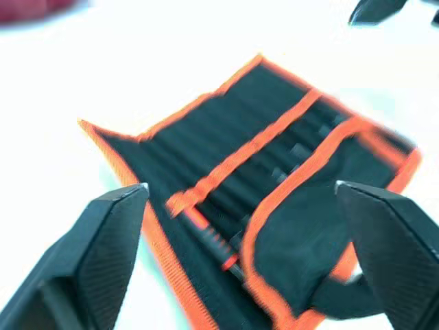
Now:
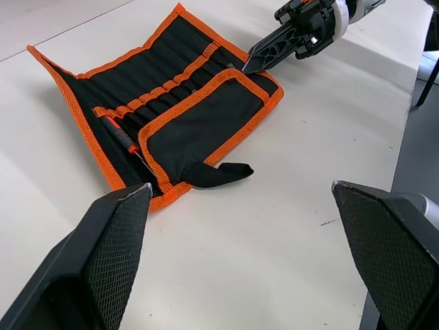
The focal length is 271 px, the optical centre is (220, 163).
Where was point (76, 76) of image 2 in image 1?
[137, 138]
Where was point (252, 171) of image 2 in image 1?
hidden
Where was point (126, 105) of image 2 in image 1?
[208, 176]
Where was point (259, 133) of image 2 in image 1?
hidden
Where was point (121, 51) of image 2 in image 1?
[188, 95]
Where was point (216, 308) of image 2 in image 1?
out of view
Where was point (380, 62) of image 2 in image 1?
out of view
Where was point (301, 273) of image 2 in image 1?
out of view
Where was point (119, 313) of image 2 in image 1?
on the gripper
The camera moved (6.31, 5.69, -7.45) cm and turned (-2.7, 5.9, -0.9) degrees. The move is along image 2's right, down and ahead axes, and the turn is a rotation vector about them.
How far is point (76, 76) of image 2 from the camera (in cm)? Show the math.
Match in image 1: (137, 138)
Lens distortion: small
Corrected for the turn = (137, 138) rotated by (2.7, -5.9, 0.9) degrees = (105, 122)
Parallax in y = 122 - 76 = 46 px
Pixels from centre = 122 - 163 = -41 px
Depth = (focal length · move down - pixels from centre · move ahead) / parallax = (271 · 5.69 - (-41) · (-7.45)) / 46 = (1541.99 - 305.45) / 46 = 1236.54 / 46 = 26.9 cm
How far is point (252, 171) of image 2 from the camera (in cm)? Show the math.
Match in image 1: hidden, so can't triangulate
Estimated depth ≈ 23.9 cm
